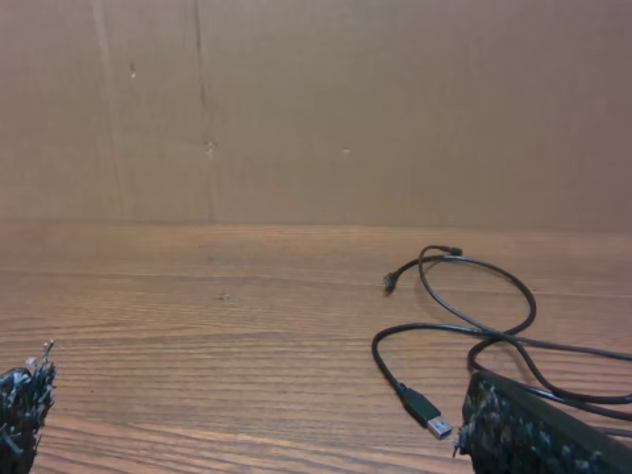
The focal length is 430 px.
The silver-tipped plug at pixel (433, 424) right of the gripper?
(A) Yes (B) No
A
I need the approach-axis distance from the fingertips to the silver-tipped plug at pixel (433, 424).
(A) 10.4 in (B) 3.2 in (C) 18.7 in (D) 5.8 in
D
